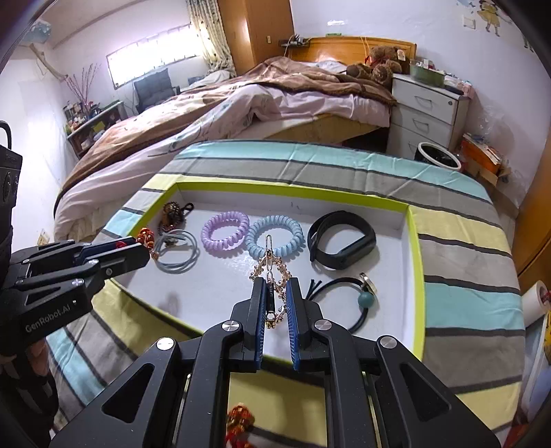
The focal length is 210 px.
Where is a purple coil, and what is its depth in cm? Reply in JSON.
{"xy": [236, 218], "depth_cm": 22.2}
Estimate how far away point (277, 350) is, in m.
0.137
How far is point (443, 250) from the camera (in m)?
0.167
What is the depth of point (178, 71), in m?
1.927
